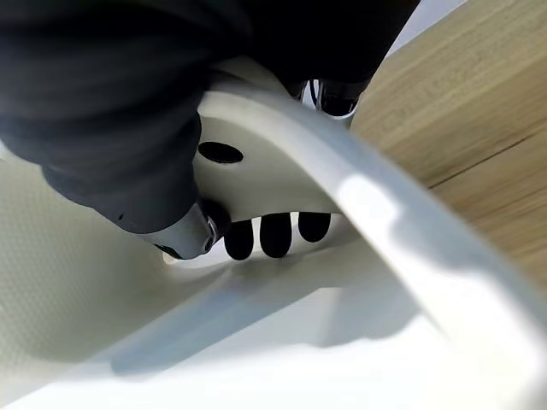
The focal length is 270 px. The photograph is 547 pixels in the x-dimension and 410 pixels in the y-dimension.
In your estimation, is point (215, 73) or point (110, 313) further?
point (110, 313)

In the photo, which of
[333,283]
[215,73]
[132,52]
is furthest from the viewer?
[333,283]

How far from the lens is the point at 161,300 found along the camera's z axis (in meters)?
0.138

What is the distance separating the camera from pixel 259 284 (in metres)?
0.126

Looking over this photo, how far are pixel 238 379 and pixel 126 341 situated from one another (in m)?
0.065

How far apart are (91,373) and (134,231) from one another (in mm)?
71

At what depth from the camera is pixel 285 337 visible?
9.0 cm

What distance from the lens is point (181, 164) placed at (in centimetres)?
7.0

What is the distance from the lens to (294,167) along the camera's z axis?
0.292ft

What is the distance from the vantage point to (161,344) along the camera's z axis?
11.3 cm

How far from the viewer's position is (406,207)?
5.3 cm

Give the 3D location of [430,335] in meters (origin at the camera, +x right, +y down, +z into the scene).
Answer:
(0.040, 0.027, 0.063)

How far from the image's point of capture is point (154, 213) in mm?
79

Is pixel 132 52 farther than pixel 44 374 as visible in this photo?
No

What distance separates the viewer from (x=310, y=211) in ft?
0.379

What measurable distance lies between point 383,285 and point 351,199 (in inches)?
1.66

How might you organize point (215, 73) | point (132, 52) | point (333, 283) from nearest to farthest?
point (132, 52) < point (215, 73) < point (333, 283)

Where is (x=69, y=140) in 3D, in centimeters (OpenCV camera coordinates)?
(-3.7, -1.5, 5.3)

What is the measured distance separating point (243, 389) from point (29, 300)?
0.306 ft

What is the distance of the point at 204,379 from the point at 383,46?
0.375 feet

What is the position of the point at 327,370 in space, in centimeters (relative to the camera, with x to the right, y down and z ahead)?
(1.8, 4.2, 7.4)

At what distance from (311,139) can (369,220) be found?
0.073 feet

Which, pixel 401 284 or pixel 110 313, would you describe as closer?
pixel 401 284
